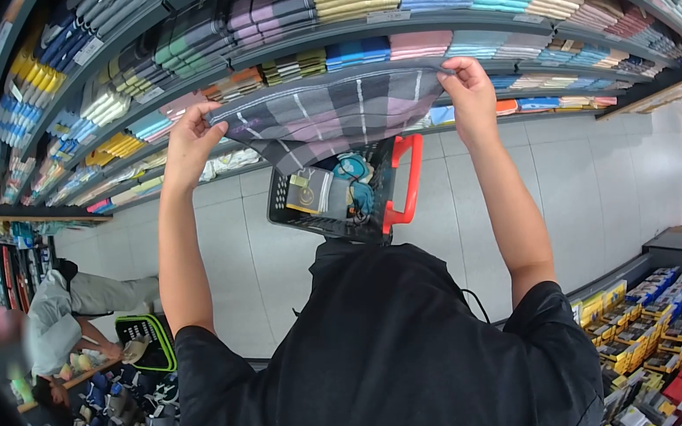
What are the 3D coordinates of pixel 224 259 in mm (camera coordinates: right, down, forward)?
(-824, 324, 1753)

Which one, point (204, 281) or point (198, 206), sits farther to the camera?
point (198, 206)

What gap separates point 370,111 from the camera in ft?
1.380

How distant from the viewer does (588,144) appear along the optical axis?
53.40 inches

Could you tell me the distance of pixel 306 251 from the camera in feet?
5.202

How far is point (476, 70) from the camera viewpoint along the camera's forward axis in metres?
0.288

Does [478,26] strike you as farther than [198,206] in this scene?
No

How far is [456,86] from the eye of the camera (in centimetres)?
30.0

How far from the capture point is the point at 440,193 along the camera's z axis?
152.4 centimetres

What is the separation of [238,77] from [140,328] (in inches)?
87.16

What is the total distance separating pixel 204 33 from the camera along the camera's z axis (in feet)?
1.388

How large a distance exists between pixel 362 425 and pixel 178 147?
14.27 inches

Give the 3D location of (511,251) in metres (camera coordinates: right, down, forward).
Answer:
(0.259, 0.062, 0.350)

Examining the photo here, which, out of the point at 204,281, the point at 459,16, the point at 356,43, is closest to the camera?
the point at 204,281

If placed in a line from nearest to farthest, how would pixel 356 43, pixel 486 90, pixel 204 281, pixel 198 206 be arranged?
pixel 486 90
pixel 204 281
pixel 356 43
pixel 198 206

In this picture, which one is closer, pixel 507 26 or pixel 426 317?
pixel 426 317

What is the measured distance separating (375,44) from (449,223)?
1.161 metres

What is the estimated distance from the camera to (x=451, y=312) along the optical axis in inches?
11.46

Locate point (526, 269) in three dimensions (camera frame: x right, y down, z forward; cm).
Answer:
(28.3, 9.0, 33.7)

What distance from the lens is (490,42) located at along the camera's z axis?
638 mm

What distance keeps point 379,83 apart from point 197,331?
0.435 m

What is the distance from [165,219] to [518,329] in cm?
47.9

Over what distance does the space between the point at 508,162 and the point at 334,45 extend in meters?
0.615
